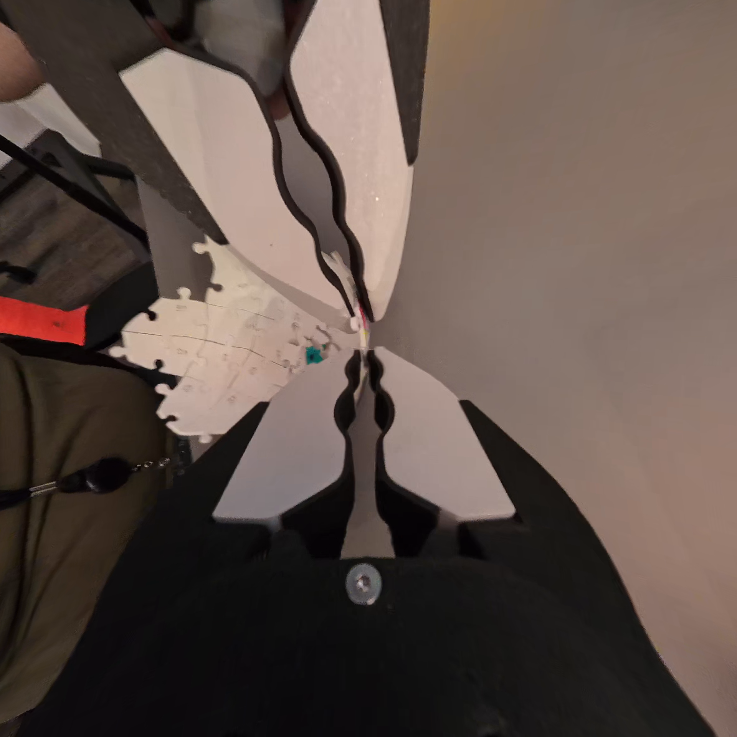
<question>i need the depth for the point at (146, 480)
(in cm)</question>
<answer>32</answer>
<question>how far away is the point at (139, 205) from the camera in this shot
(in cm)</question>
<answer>161</answer>
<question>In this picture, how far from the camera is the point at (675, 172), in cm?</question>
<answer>16</answer>
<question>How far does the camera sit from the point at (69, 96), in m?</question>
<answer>0.07</answer>
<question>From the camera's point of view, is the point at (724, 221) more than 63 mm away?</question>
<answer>Yes</answer>
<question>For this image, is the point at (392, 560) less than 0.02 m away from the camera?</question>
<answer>No</answer>
